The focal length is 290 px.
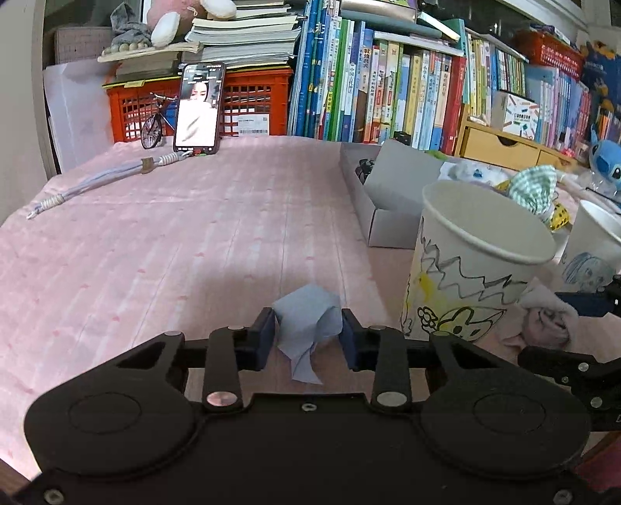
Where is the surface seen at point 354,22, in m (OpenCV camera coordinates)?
(0.086, -0.415, 0.420)

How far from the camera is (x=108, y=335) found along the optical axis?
14.1 centimetres

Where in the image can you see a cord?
[97,180]

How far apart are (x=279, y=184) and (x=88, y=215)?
0.741ft

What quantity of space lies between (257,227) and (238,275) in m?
0.063

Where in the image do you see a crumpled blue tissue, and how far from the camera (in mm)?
(306, 318), 128 mm

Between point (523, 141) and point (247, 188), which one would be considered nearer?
point (247, 188)

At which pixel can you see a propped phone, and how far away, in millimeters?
(199, 106), 408 millimeters

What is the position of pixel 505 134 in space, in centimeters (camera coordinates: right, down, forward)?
(44.7, -25.1, 51.0)

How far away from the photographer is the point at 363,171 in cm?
33.3

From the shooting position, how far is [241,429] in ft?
0.167

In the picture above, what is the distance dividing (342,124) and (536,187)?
1.294 ft

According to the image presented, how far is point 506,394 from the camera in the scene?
5.1cm

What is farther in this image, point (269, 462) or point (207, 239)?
point (207, 239)

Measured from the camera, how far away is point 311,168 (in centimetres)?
38.3

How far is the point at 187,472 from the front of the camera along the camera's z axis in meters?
0.037

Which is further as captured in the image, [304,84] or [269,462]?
[304,84]

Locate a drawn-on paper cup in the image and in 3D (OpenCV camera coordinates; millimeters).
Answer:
(473, 267), at (66, 9, 102)

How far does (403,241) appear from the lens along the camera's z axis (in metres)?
0.233

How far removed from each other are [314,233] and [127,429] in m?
0.217

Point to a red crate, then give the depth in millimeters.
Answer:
(241,101), 465 millimeters

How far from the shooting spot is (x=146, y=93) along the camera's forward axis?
0.432m
